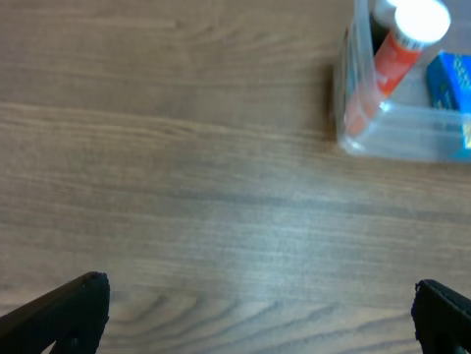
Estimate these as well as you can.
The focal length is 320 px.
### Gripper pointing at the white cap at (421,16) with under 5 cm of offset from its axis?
no

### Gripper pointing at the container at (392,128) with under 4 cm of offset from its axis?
no

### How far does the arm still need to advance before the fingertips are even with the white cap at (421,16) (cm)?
About 15.5 cm.

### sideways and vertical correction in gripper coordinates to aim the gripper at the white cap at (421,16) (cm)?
10.3 cm right; 7.6 cm up.

